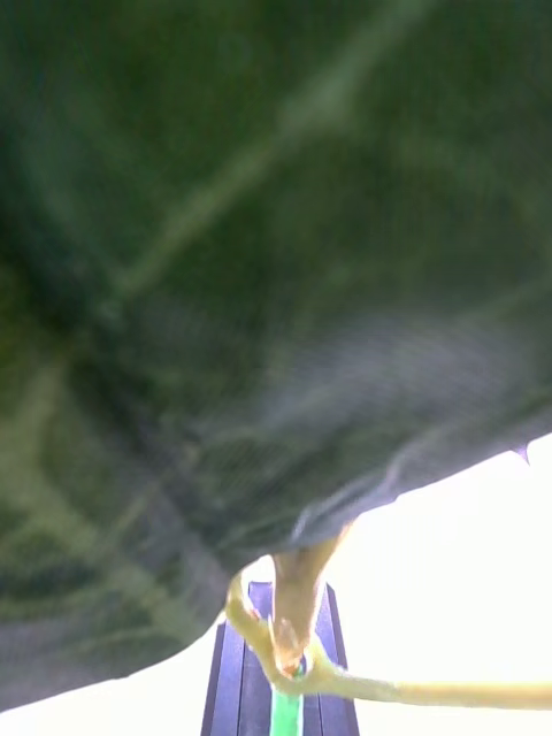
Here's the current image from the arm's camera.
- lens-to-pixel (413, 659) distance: 427mm
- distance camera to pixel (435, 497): 568mm
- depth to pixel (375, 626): 455mm
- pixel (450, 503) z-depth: 558mm
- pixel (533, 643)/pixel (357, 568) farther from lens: pixel (357, 568)
